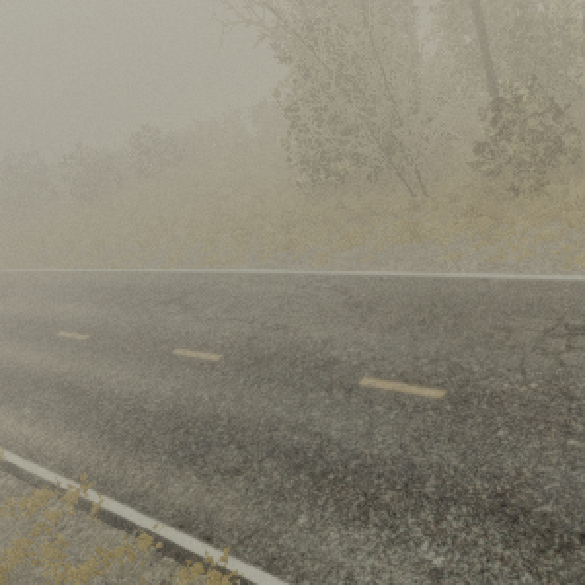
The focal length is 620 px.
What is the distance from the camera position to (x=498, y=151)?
15.3 m

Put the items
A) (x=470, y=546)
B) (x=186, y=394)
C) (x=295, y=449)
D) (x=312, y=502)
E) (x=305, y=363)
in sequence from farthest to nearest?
(x=186, y=394) → (x=305, y=363) → (x=295, y=449) → (x=312, y=502) → (x=470, y=546)

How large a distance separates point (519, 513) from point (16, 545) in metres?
8.71

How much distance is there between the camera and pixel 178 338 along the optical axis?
15749mm

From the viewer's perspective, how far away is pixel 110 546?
10416 millimetres

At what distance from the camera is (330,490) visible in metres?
8.88

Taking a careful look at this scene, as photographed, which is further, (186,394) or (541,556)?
(186,394)

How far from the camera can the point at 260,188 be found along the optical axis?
974 inches

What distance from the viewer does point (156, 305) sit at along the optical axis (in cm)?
1843

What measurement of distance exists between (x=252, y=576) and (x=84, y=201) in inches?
1228

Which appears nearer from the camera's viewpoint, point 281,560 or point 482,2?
point 281,560

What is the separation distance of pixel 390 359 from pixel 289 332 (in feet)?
10.4

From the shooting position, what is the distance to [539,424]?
8.01 m

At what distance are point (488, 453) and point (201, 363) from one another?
7.53 metres

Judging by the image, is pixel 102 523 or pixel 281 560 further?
pixel 102 523

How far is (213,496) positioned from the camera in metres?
10.0

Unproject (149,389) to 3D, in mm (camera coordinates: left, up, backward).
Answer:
(2906, -2107, -14082)

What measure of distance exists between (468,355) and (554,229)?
485 cm

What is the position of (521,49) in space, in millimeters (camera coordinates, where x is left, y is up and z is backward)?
(-6823, 7158, -17850)

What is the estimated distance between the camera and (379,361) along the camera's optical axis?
1109 cm

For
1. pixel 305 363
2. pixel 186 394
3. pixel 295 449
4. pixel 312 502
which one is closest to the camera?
pixel 312 502

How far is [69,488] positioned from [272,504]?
4.41 metres
